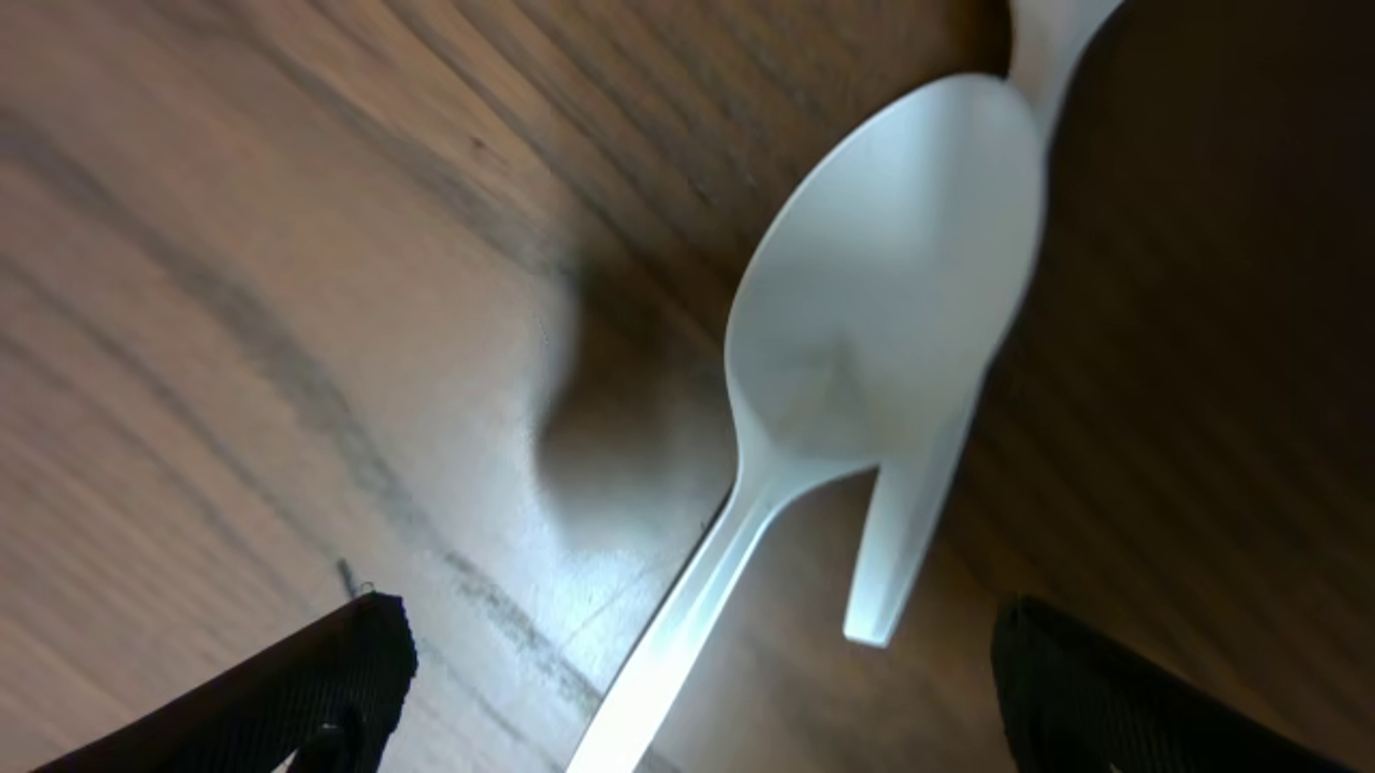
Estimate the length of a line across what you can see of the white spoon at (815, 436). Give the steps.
Physical size: about 4.0 cm
Edges: (731, 405), (948, 487)
Size in the image = sqrt((948 - 731)^2 + (487 - 405)^2) = 232 px
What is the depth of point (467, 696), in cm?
14.1
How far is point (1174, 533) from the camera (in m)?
0.116
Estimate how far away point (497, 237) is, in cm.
11.7
